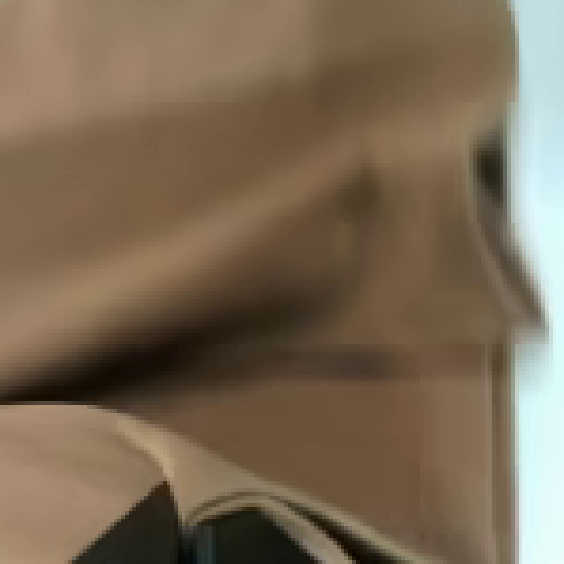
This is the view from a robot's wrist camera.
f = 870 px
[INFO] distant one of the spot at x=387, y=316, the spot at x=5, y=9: The spot at x=5, y=9
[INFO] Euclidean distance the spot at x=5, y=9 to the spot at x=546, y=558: 0.242 m
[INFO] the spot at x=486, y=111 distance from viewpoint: 0.222 m
